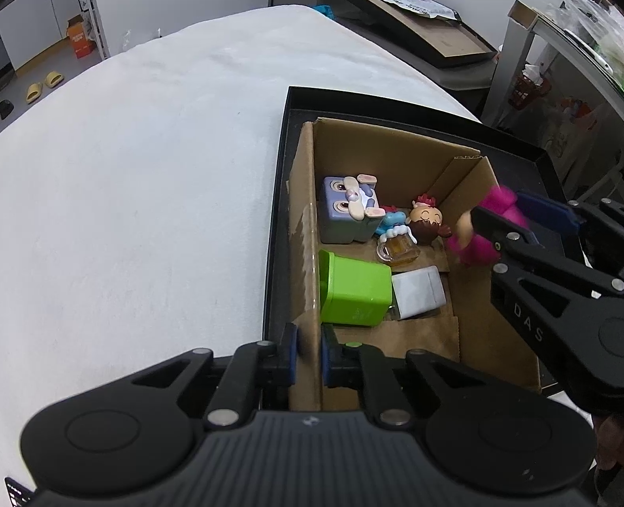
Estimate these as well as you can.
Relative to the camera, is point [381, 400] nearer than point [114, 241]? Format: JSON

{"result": true}

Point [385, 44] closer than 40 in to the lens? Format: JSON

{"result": true}

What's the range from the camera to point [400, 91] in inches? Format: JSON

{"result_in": 15.5}

